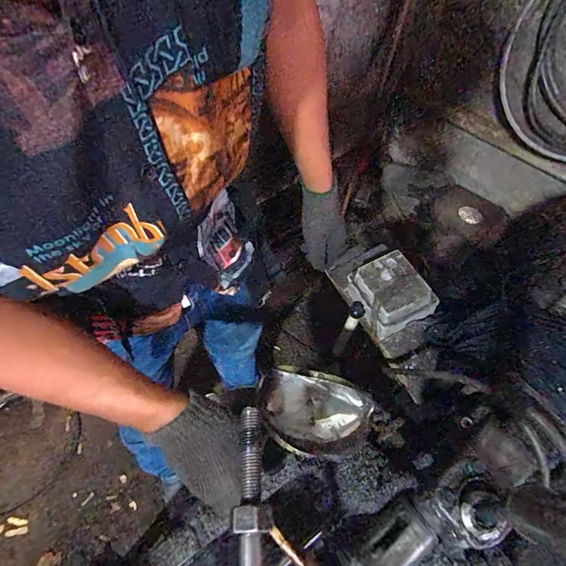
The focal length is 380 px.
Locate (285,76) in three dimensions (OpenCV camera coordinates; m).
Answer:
(0.003, -0.228, 0.432)

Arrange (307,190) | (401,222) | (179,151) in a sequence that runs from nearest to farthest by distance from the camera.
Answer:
(179,151) → (307,190) → (401,222)

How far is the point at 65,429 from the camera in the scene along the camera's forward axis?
1.20 metres

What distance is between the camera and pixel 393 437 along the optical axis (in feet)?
1.65

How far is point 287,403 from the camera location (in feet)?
1.64

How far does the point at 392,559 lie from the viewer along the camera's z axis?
39.1 centimetres

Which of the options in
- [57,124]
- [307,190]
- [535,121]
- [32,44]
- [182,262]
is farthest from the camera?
[535,121]

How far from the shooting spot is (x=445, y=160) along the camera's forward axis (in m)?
1.55

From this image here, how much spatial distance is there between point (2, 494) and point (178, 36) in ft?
4.69

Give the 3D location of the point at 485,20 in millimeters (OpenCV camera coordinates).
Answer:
(613, -793, 1195)

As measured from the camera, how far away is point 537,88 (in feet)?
3.62

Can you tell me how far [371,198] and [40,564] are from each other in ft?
5.57

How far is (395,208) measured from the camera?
1.62 m

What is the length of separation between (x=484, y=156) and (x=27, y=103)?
1567 mm

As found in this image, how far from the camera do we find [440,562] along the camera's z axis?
1.349 feet

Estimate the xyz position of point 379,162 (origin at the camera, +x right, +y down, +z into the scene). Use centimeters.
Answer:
(41.3, -51.4, 166.7)

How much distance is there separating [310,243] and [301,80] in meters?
0.25

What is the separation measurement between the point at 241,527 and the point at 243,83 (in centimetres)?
33.3

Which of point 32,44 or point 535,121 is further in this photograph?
point 535,121

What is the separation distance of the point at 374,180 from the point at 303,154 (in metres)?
1.26

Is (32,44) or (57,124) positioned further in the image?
(57,124)

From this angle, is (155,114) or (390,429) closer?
(155,114)

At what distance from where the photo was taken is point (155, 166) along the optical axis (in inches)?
9.98
